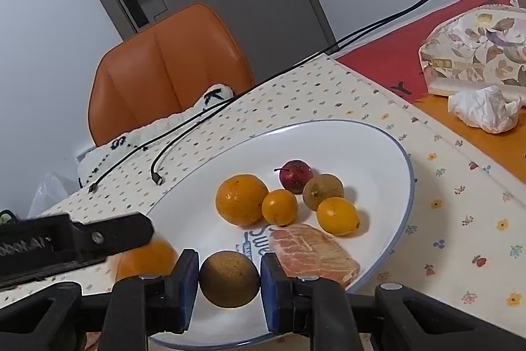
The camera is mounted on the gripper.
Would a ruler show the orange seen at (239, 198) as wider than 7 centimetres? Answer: Nope.
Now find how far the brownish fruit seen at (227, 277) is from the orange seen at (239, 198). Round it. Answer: 15 centimetres.
